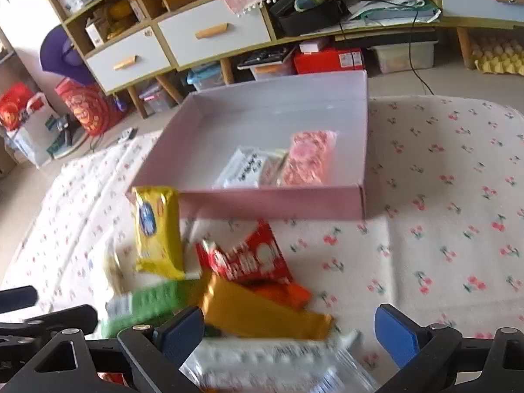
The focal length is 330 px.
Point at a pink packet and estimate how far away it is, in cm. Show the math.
Location: (307, 163)
Endpoints: (288, 154), (329, 163)
Size in pixels = √((329 − 288)² + (163 − 154)²) = 42 px
True size ≈ 4.1 cm
Depth = focal length × true size / size in pixels = 330 × 4.1 / 42 = 32.2 cm
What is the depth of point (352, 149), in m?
0.341
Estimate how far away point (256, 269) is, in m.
0.253
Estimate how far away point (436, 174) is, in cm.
29.1
